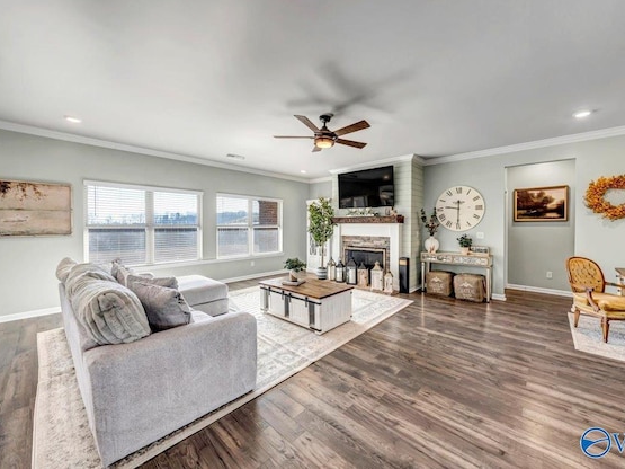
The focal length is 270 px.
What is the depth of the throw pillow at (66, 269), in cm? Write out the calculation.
Endpoints: (73, 259), (58, 280)
Actual size ≈ 28.8 cm
Apparent size = √((73 − 58)² + (280 − 259)²) = 26 px
Depth = focal length × actual size / apparent size = 270 × 28.8 / 26 = 299.1 cm
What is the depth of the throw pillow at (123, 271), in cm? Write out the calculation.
Endpoints: (115, 259), (125, 285)
Actual size ≈ 29.1 cm
Apparent size = √((125 − 115)² + (285 − 259)²) = 28 px
Depth = focal length × actual size / apparent size = 270 × 29.1 / 28 = 280.6 cm
